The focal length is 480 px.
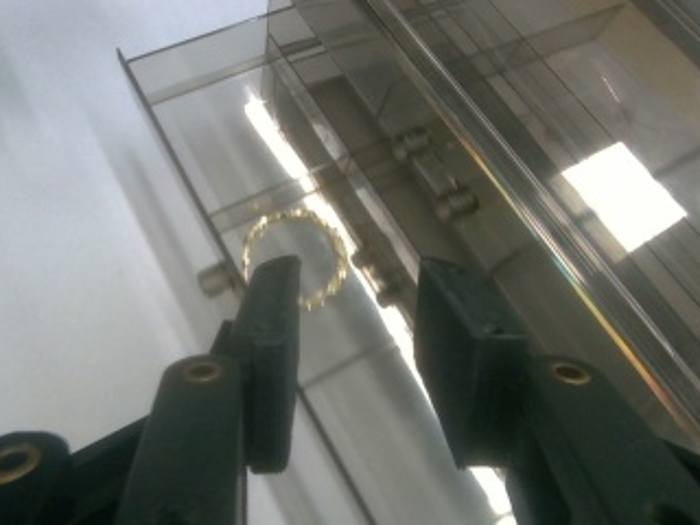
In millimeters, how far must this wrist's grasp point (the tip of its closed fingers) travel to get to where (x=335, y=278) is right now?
116

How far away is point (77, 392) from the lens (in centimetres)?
18.4

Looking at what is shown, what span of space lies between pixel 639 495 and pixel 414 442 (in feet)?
0.55

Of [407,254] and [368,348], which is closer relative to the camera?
[407,254]

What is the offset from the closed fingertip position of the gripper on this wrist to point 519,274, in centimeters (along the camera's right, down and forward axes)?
(5.2, -0.5, 4.0)

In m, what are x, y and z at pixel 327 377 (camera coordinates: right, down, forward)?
(-0.010, 0.051, 0.211)

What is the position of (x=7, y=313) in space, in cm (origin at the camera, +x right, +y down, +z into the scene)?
(-14.4, 2.2, 18.9)

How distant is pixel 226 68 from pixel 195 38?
28 millimetres

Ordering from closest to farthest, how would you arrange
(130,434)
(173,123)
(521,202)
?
(130,434) < (521,202) < (173,123)

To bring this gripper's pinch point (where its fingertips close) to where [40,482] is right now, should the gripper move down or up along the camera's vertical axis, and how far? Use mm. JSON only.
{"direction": "down", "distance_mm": 17}

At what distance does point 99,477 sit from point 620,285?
131 mm

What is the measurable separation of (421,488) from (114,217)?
18.4 centimetres

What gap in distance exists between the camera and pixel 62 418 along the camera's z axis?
0.586ft

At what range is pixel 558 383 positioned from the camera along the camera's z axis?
6.9 cm

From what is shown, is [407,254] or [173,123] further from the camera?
[173,123]

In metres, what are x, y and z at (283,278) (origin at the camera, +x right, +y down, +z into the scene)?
(-0.013, 0.003, 0.092)

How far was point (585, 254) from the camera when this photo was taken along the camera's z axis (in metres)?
0.14

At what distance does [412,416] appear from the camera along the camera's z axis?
8.38 inches

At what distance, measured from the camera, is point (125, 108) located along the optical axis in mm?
243

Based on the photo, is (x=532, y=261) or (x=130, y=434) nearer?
(x=130, y=434)

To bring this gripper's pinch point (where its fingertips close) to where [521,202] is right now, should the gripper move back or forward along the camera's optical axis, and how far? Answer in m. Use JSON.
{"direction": "forward", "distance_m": 0.029}

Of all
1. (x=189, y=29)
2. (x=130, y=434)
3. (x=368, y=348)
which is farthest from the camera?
(x=189, y=29)

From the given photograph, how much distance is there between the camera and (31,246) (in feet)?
0.66

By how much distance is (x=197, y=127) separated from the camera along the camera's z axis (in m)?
0.25

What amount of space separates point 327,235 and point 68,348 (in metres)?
0.13

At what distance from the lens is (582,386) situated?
0.227 ft

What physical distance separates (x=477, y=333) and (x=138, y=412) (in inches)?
6.37
